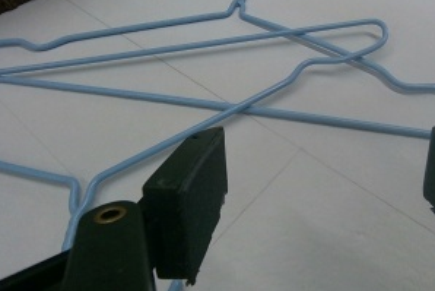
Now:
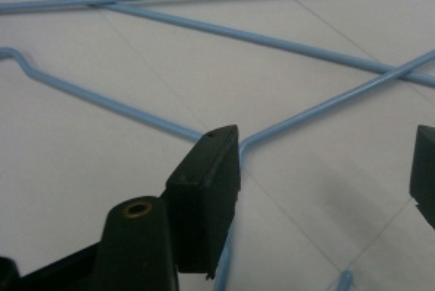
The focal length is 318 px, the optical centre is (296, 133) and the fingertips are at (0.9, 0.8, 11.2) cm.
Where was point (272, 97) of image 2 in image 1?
[131, 138]
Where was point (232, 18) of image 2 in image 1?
[108, 80]
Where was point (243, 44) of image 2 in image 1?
[113, 99]
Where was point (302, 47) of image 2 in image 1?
[164, 97]
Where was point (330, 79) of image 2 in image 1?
[183, 120]
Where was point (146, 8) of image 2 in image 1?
[30, 78]
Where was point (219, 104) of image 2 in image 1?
[83, 149]
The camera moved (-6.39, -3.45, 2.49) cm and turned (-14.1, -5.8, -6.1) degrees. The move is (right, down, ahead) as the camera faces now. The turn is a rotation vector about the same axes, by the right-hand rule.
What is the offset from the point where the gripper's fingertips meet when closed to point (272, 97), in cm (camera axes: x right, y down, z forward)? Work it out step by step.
Same point in image 1: (131, 138)
Lens distortion: small
With the camera's turn undone = (131, 138) rotated by (14.1, 5.8, 6.1) degrees = (170, 44)
Parallax in x = 170 - 272 = -102 px
Pixels from centre = 170 - 296 = -126 px
Depth = (focal length × move right - pixels from centre × move ahead) / parallax = (318 × (-6.39) - (-126) × 2.49) / (-102) = (-2032.02 - (-313.74)) / (-102) = -1718.28 / (-102) = 16.8 cm
Right of the camera = (x - centre x) × depth / focal length = (272 - 296) × 16.8 / 318 = -1.3 cm
Down from the camera = (y - centre y) × depth / focal length = (97 - 133) × 16.8 / 318 = -1.9 cm
Offset = (right, down, depth) - fingertips = (-1.3, -1.9, 16.8) - (0.9, 0.8, 11.2) = (-2.2, -2.7, 5.6) cm
Between the fingers? no
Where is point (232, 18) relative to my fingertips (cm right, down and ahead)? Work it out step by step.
Same point in image 1: (108, 80)
Lens distortion: small
With the camera's turn undone = (108, 80) rotated by (14.1, 5.8, 6.1) degrees = (147, -20)
Parallax in x = 147 - 232 = -85 px
Pixels from centre = 147 - 296 = -149 px
Depth = (focal length × move right - pixels from centre × move ahead) / parallax = (318 × (-6.39) - (-149) × 2.49) / (-85) = (-2032.02 - (-371.01)) / (-85) = -1661.01 / (-85) = 19.5 cm
Right of the camera = (x - centre x) × depth / focal length = (232 - 296) × 19.5 / 318 = -3.9 cm
Down from the camera = (y - centre y) × depth / focal length = (18 - 133) × 19.5 / 318 = -7.1 cm
Offset = (right, down, depth) - fingertips = (-3.9, -7.1, 19.5) - (0.9, 0.8, 11.2) = (-4.8, -7.9, 8.3) cm
Between the fingers? no
